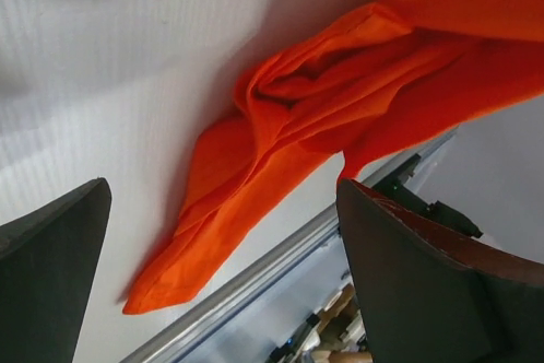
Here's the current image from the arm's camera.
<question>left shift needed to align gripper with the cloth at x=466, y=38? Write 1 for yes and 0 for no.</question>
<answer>0</answer>
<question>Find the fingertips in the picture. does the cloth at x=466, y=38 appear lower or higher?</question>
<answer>higher</answer>
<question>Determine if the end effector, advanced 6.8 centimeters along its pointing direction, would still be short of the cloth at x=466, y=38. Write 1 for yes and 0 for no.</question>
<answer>1</answer>
